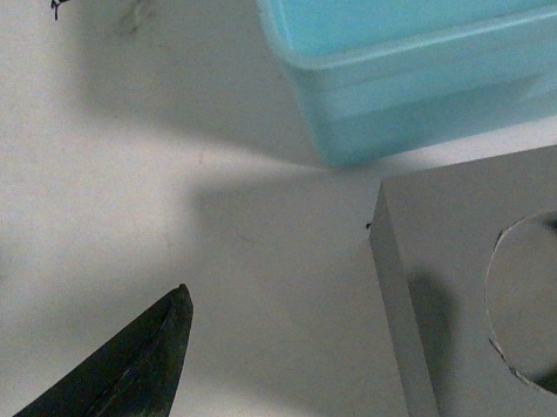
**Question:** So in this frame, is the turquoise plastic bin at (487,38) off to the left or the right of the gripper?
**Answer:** right

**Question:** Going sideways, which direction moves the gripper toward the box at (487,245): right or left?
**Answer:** right

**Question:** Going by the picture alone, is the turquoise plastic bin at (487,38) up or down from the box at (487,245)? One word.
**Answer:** up

